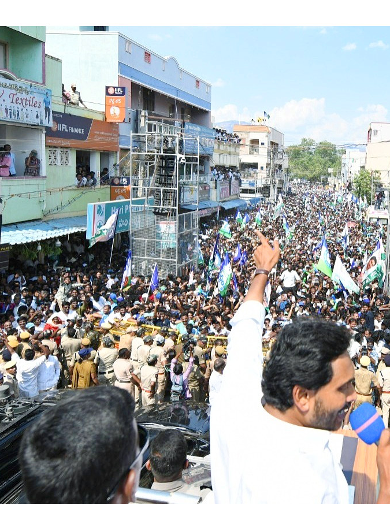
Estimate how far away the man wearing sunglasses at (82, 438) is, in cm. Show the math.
Opposite edges: (19, 445), (144, 445)
Actual span: about 31.6 cm
Span in pixels = 144 - 19 = 125 px
Focal length: about 560 px
Distance = focal length * actual span / span in pixels = 560 * 31.6 / 125 = 141.6 cm
